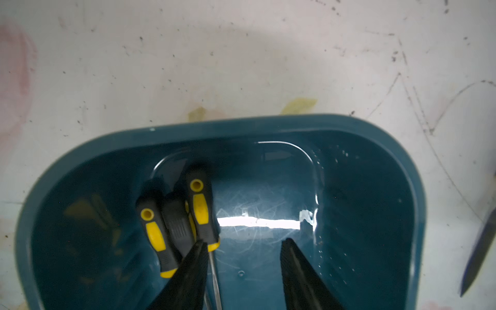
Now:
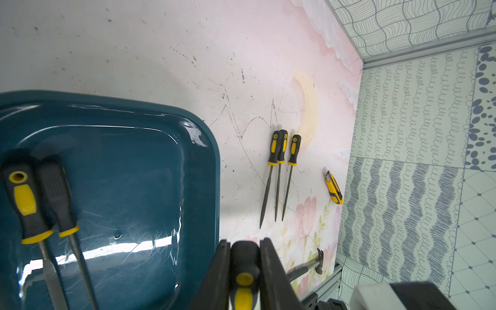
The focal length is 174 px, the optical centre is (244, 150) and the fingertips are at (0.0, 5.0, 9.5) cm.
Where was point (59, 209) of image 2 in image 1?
[184, 250]
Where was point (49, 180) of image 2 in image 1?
[173, 221]
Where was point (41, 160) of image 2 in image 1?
[169, 191]
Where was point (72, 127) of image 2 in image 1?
[187, 152]
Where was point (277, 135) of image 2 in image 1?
out of view
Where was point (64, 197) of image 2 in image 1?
[188, 237]
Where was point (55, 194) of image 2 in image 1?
[180, 235]
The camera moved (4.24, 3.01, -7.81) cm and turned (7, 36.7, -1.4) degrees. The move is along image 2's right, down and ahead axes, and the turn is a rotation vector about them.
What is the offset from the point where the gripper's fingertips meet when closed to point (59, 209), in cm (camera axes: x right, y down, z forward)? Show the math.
In image 1: (184, 250)
Lens distortion: small
Without the rotation = (184, 250) rotated by (-7, -36.7, 1.4) degrees = (-45, 369)
Disparity in y = 369 − 209 = 160 px
Pixels from centre = 369 − 150 = 219 px
Depth = (focal length × move down − pixels from centre × move ahead) ÷ disparity = (174 × 3.01 − 219 × (-7.81)) ÷ 160 = (523.74 − (-1710.39)) ÷ 160 = 2234.13 ÷ 160 = 14.0 cm
Right of the camera ≈ -14.9 cm
Down from the camera ≈ 4.4 cm
From the fingertips = (right, down, depth) − fingertips = (-14.9, 4.4, 14.0) − (0.0, 5.0, 9.5) = (-14.9, -0.6, 4.5) cm
Between the fingers? no
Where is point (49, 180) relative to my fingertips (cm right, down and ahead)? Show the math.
In image 1: (173, 221)
Lens distortion: small
Without the rotation = (173, 221) rotated by (-7, -36.7, 1.4) degrees = (-74, 318)
Disparity in y = 318 − 180 = 138 px
Pixels from centre = 318 − 150 = 168 px
Depth = (focal length × move down − pixels from centre × move ahead) ÷ disparity = (174 × 3.01 − 168 × (-7.81)) ÷ 138 = (523.74 − (-1312.08)) ÷ 138 = 1835.82 ÷ 138 = 13.3 cm
Right of the camera ≈ -14.9 cm
Down from the camera ≈ 2.1 cm
From the fingertips = (right, down, depth) − fingertips = (-14.9, 2.1, 13.3) − (0.0, 5.0, 9.5) = (-14.9, -2.9, 3.8) cm
Between the fingers? no
